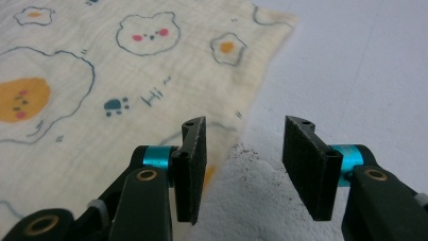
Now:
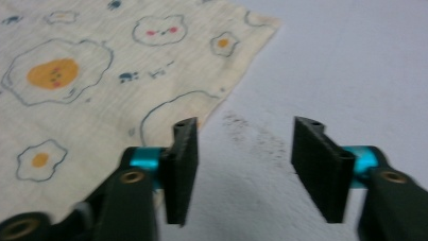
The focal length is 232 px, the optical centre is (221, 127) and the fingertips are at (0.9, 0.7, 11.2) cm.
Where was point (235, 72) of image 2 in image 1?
[248, 88]
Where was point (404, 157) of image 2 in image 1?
out of view
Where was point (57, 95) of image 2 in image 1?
[20, 130]
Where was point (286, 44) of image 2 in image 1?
[304, 47]
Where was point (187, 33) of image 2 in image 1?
[180, 36]
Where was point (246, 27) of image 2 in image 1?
[254, 26]
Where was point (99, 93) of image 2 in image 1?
[75, 129]
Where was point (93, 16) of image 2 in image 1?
[70, 14]
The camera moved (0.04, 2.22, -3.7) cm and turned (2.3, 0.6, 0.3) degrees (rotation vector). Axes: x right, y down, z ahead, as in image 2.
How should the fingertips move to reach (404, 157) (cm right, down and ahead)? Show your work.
In image 1: out of view, so can't triangulate
Estimated depth ~ 15.0 cm
Right of the camera = (x - centre x) * depth / focal length = (404 - 221) * 15.0 / 232 = 11.8 cm
Down from the camera = (y - centre y) * depth / focal length = (157 - 127) * 15.0 / 232 = 1.9 cm
From the fingertips = (right, down, depth) - fingertips = (11.8, 1.9, 15.0) - (0.9, 0.7, 11.2) = (10.9, 1.2, 3.8) cm
Between the fingers? no
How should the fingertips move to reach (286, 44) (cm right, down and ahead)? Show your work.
In image 1: (304, 47)
Lens distortion: small
With the camera's turn undone = (304, 47) rotated by (-2.3, -0.6, -0.3) degrees = (300, 57)
Shift in x = 300 - 286 = 14 px
Pixels from centre = 300 - 221 = 79 px
Depth = (focal length * move right - pixels from centre * move ahead) / shift = (232 * 0.04 - 79 * (-3.7)) / 14 = (9.28 - (-292.3)) / 14 = 301.58 / 14 = 21.5 cm
Right of the camera = (x - centre x) * depth / focal length = (286 - 221) * 21.5 / 232 = 6.0 cm
Down from the camera = (y - centre y) * depth / focal length = (44 - 127) * 21.5 / 232 = -7.7 cm
From the fingertips = (right, down, depth) - fingertips = (6.0, -7.7, 21.5) - (0.9, 0.7, 11.2) = (5.1, -8.4, 10.3) cm
Between the fingers? no
